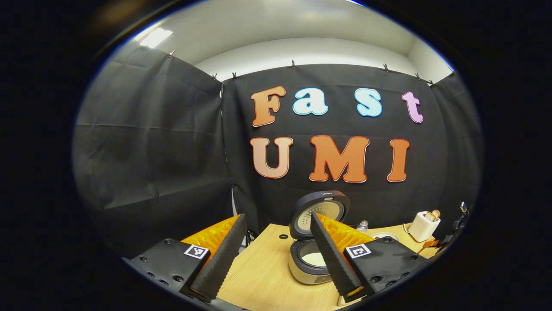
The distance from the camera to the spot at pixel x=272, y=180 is 96.5 cm.
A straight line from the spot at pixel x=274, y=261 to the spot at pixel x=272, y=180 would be 61.2 cm long.
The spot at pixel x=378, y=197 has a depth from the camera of 67.8 cm.
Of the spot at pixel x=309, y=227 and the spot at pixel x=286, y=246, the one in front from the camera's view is the spot at pixel x=309, y=227.
